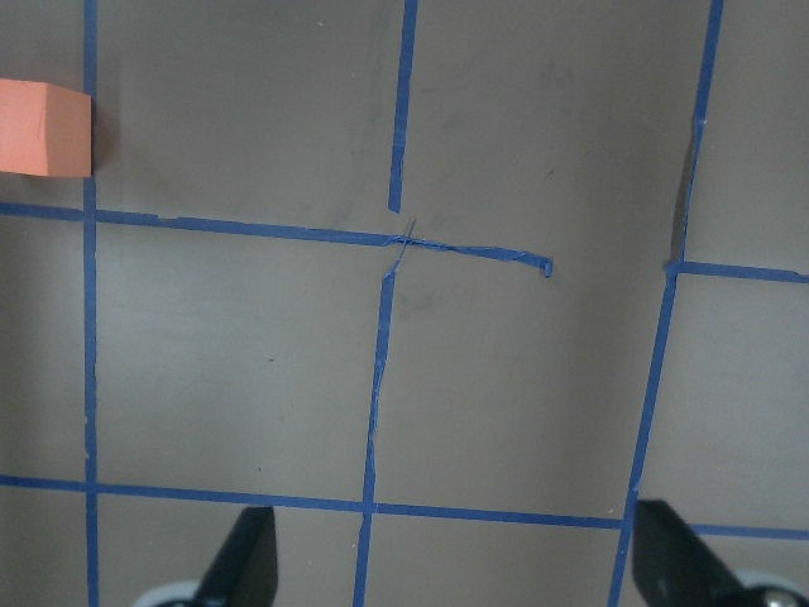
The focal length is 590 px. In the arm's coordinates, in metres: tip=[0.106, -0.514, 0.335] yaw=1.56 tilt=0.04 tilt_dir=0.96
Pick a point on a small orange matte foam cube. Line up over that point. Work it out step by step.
Small orange matte foam cube: at (43, 116)
Going straight down, the gripper lands at: (412, 324)
Offset right in the image ≈ -0.251 m
Offset up in the image ≈ 0.161 m
Image right, in the arm's axes = (cos(yaw), sin(yaw)) = (cos(1.56), sin(1.56)) = (0.011, 1.000)
Image up, in the arm's axes = (-sin(yaw), cos(yaw)) = (-1.000, 0.011)
Move = offset right * image right + offset up * image up = -0.251 * (0.011, 1.000) + 0.161 * (-1.000, 0.011) = (-0.164, -0.249) m
Goal = tip + move = (0.106, -0.514) + (-0.164, -0.249) = (-0.058, -0.763) m
Length of the move = sqrt((-0.164)^2 + (-0.249)^2) = 0.298 m
Lined up already (within 0.02 m)? 0.298 >= 0.02, so no
